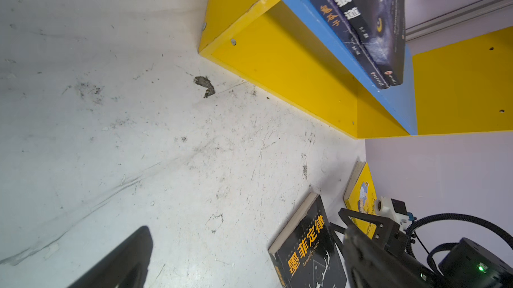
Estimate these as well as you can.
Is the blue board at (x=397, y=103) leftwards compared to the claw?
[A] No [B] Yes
A
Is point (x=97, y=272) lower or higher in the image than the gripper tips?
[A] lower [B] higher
A
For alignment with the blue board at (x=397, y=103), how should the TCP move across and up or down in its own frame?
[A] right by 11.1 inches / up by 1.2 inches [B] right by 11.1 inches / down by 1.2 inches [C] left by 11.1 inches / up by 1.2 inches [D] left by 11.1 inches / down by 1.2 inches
B
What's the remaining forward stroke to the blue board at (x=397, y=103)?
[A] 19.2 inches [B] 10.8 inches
B
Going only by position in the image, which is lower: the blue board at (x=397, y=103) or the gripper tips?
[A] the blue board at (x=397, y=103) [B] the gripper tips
B
